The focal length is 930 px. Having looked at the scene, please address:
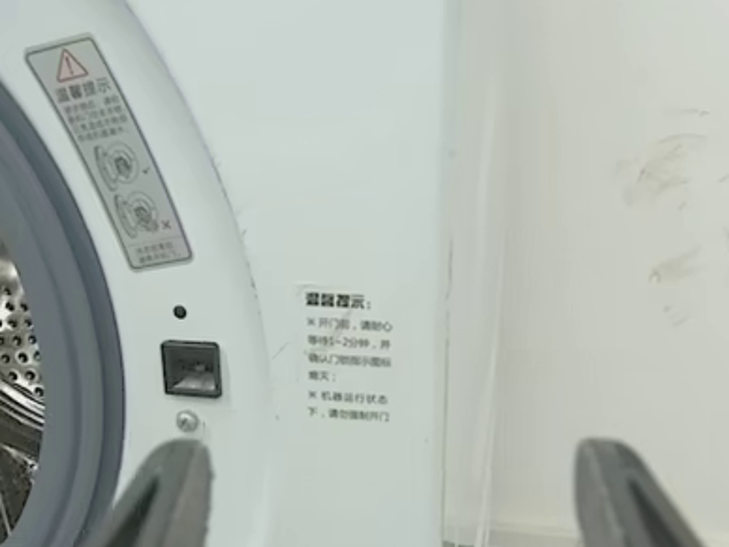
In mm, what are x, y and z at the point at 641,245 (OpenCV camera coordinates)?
(265, -26, 901)

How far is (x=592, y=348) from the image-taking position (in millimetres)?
935

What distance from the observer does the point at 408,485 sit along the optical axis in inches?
12.99

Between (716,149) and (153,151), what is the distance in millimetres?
664

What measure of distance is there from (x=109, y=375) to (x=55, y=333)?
0.03 metres

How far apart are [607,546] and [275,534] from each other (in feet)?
0.88

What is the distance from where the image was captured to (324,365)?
0.32m

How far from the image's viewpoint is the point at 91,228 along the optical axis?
0.35 metres

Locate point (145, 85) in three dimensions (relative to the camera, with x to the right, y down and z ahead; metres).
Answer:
(-0.074, -0.062, 0.327)

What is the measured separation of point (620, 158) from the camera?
0.89 meters

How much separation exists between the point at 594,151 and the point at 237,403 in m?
0.62

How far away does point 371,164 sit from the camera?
302 mm

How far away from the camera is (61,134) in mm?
340

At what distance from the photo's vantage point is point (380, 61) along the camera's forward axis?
29.3 centimetres

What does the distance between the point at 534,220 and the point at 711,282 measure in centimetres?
17.9

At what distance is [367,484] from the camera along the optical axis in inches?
13.08

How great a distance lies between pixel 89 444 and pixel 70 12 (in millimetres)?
162

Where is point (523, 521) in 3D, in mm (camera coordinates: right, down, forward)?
(175, 272, 995)
